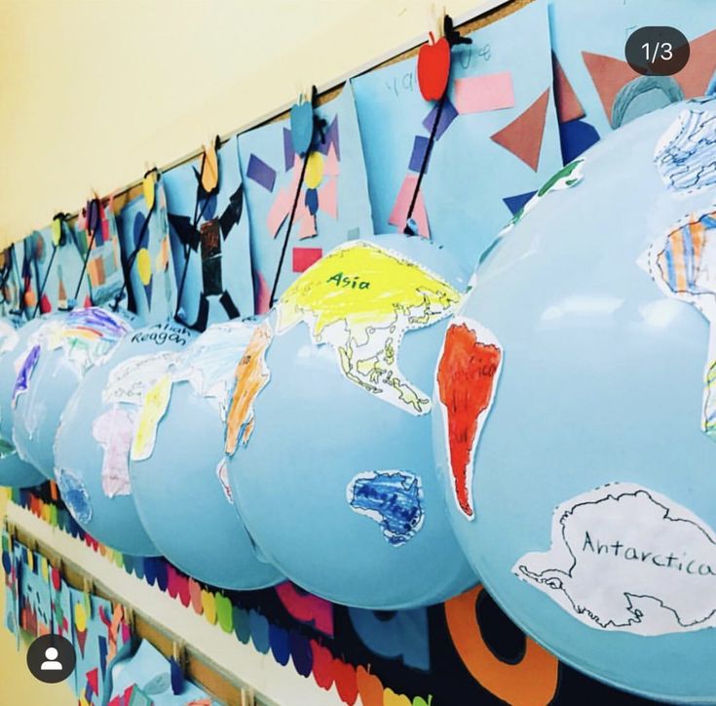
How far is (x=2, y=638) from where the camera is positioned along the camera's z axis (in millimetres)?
1899

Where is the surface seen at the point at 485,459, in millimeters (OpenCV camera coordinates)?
(50, 42, 301)

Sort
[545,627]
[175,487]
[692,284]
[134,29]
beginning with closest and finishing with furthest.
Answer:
[692,284] → [545,627] → [175,487] → [134,29]

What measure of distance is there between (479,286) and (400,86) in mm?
335

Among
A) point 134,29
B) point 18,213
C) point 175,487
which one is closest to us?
point 175,487

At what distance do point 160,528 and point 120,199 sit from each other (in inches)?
24.9

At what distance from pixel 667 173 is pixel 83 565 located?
1222 mm

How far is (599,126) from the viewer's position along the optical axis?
465 millimetres

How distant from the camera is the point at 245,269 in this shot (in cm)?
79

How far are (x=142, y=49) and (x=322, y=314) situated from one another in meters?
0.82

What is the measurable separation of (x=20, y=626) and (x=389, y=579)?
1502 mm

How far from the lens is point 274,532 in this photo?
1.37ft

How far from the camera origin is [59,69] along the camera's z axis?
4.60 feet

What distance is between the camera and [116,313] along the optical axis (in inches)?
35.7

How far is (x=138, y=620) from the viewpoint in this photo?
1.09 metres

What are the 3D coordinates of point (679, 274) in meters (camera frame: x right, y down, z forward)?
(0.10, -0.03, 0.25)

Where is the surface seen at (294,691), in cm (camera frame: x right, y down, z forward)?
(-6, 35, 79)

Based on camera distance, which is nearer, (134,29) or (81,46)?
(134,29)

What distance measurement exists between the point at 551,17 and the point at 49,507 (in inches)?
48.7

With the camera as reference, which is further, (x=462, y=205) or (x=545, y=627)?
(x=462, y=205)

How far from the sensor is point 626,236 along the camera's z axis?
0.88ft

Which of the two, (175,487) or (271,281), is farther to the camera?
(271,281)

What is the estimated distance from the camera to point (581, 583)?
274mm
